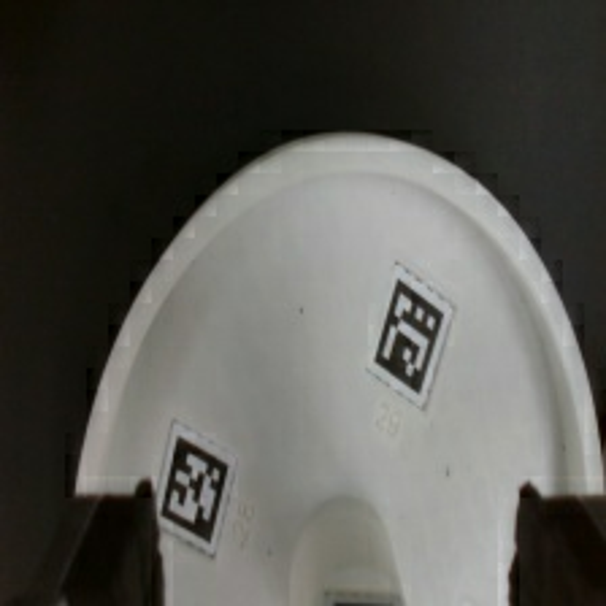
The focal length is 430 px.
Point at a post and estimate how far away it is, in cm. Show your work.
Pixel: (347, 555)
Endpoints: (293, 551), (390, 551)
Size in the image = 390 - 293 = 97 px
Actual size: about 3.8 cm
Distance from the camera = focal length * actual size / size in the image = 430 * 3.8 / 97 = 16.8 cm
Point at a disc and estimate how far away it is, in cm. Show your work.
Pixel: (325, 325)
Endpoints: (106, 370), (583, 370)
Size in the image = 583 - 106 = 477 px
Actual size: about 17.0 cm
Distance from the camera = focal length * actual size / size in the image = 430 * 17.0 / 477 = 15.3 cm
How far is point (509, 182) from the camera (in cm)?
16.0
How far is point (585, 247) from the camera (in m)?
0.166
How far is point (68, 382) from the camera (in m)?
0.156
